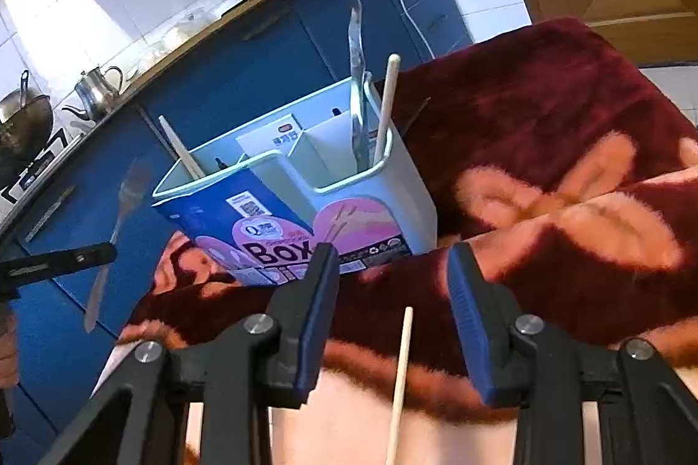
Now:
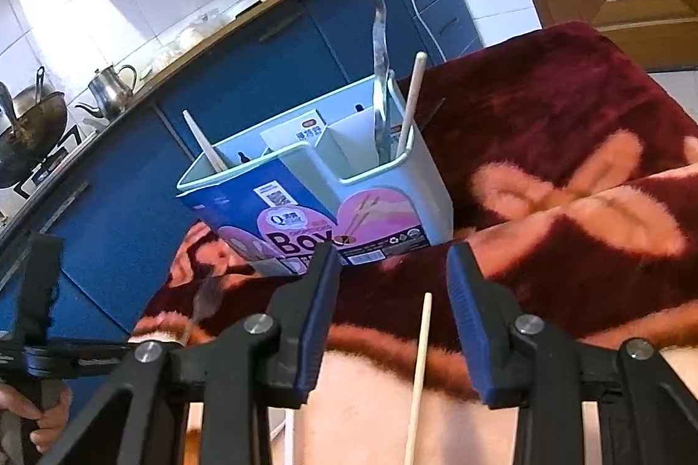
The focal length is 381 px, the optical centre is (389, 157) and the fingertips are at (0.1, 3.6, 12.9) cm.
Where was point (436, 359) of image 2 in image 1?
[416, 377]
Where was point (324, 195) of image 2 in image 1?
[298, 205]
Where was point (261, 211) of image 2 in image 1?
[235, 221]
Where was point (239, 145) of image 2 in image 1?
[216, 151]
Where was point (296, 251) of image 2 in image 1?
[274, 261]
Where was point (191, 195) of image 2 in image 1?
[166, 204]
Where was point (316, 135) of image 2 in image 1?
[292, 141]
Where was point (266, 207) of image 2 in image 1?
[239, 217]
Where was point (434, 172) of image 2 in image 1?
[416, 178]
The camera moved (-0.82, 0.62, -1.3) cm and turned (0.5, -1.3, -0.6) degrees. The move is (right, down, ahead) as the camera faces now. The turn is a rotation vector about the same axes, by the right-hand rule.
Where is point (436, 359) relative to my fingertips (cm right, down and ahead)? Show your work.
Same point in image 1: (416, 377)
Lens distortion: too large to triangulate
Depth ≈ 18.5 cm
Right of the camera ≈ 2.6 cm
Down from the camera ≈ 11.0 cm
From the fingertips = (right, down, depth) − fingertips = (2.6, 11.0, 18.5) − (0.1, 3.6, 12.9) = (2.5, 7.4, 5.6) cm
Would the fingertips close on that exact spot? no
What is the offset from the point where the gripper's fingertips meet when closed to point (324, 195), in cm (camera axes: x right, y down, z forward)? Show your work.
Same point in image 1: (298, 205)
Lens distortion: small
With the camera's turn undone = (298, 205) rotated by (-0.5, 1.3, 0.6) degrees = (306, 207)
Disparity in x = 306 − 324 = -18 px
Pixels from centre = 306 − 389 = -83 px
Depth = (focal length × move right − pixels from centre × move ahead) / disparity = (381 × (-0.82) − (-83) × (-1.3)) / (-18) = (-312.42 − 107.9) / (-18) = -420.32 / (-18) = 23.4 cm
Right of the camera = (x − centre x) × depth / focal length = (324 − 389) × 23.4 / 381 = -4.0 cm
Down from the camera = (y − centre y) × depth / focal length = (195 − 157) × 23.4 / 381 = 2.3 cm
From the fingertips = (right, down, depth) − fingertips = (-4.0, 2.3, 23.4) − (0.1, 3.6, 12.9) = (-4.1, -1.3, 10.5) cm
Would the fingertips close on that exact spot? no
